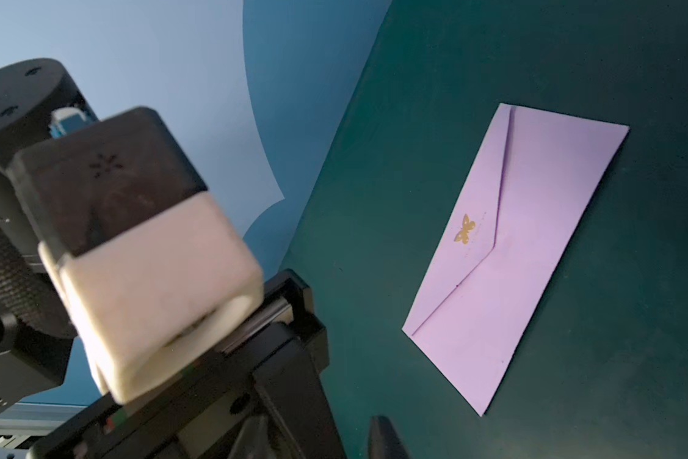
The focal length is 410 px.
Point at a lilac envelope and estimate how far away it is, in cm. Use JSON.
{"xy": [543, 156], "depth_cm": 32.4}
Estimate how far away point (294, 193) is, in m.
0.662
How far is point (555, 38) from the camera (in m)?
0.342
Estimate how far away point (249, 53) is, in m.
0.561
